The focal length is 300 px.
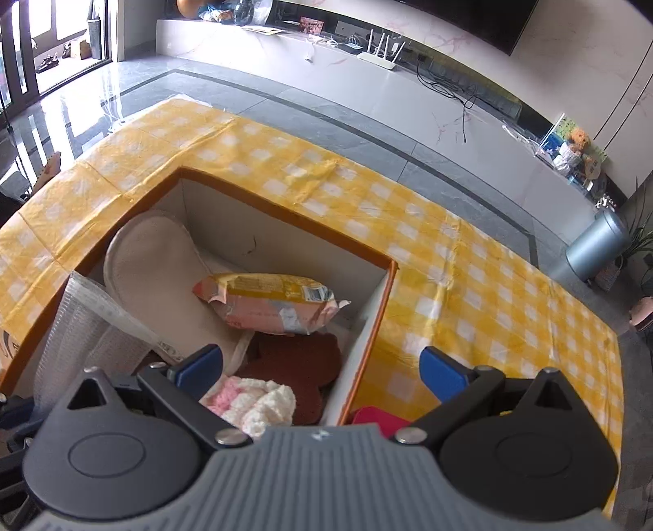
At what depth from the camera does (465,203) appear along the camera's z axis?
1268 mm

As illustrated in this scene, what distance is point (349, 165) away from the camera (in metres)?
0.492

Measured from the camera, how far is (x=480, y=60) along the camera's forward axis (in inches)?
46.01

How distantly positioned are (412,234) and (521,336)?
0.750 ft

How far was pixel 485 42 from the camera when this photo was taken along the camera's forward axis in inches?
42.37

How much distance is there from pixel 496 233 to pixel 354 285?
4.022 ft

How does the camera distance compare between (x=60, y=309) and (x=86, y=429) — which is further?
(x=60, y=309)

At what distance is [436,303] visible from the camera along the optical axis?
368mm

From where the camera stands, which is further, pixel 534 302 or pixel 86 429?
pixel 534 302

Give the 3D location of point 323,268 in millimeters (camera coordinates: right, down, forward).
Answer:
(1, -6, 265)

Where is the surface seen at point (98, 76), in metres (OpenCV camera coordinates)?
(-1.552, -1.374, 1.328)

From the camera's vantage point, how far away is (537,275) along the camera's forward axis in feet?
1.537

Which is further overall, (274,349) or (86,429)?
(274,349)

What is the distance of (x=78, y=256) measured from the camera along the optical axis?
0.282m

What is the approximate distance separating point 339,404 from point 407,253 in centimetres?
27.0

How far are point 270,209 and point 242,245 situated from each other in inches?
2.30

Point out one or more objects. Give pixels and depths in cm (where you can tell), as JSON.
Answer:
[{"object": "mesh bag", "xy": [82, 327]}, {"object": "yellow-pink snack packet", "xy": [269, 304], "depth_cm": 22.8}, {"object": "brown cloth", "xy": [294, 360], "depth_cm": 25.0}]

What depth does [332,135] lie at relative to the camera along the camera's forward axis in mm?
1294
